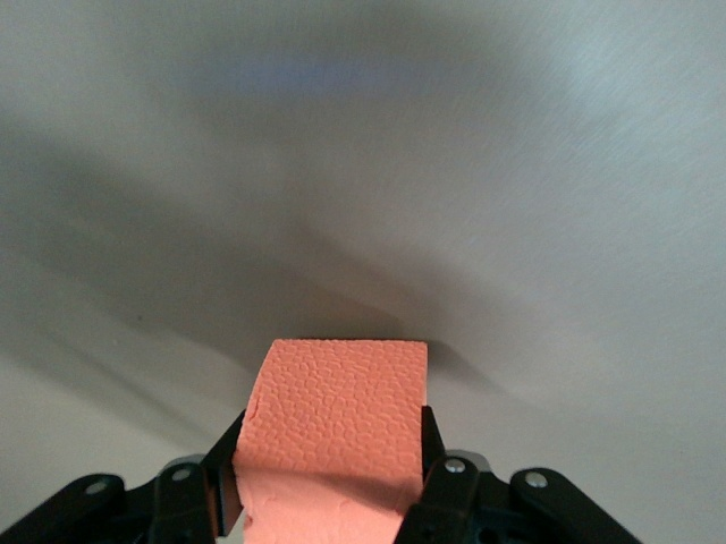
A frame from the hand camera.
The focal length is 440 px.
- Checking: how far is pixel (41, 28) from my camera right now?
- 14.0 cm.
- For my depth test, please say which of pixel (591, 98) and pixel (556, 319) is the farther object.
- Pixel (556, 319).
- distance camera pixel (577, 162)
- 13.1 cm.
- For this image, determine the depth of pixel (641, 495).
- 18.2 cm.
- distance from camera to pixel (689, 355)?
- 15.2 cm.
